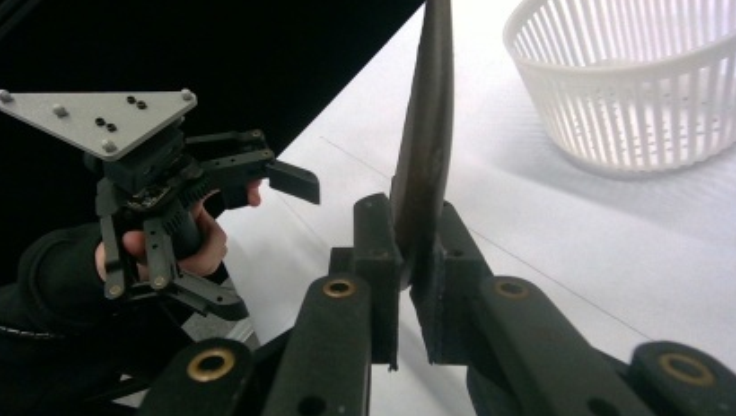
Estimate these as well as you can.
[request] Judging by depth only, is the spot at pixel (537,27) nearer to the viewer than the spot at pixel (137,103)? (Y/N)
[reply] N.
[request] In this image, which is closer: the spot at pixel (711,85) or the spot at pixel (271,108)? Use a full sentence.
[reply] Of the spot at pixel (711,85) and the spot at pixel (271,108), the lower depth value goes to the spot at pixel (711,85).
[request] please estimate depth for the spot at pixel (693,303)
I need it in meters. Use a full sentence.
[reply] The spot at pixel (693,303) sits 0.201 m from the camera.
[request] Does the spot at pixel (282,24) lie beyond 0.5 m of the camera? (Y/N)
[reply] Y.
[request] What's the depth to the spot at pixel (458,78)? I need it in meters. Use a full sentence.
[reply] Relative to the camera, the spot at pixel (458,78) sits at a depth of 0.428 m.
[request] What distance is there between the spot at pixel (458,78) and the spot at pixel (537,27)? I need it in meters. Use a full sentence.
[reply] Measured point to point, the spot at pixel (458,78) and the spot at pixel (537,27) are 0.144 m apart.
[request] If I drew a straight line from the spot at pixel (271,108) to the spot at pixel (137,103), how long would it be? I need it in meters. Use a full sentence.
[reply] A string stretched from the spot at pixel (271,108) to the spot at pixel (137,103) would measure 0.951 m.
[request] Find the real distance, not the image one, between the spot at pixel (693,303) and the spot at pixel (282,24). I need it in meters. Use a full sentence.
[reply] distance from the spot at pixel (693,303) to the spot at pixel (282,24) is roughly 1.111 m
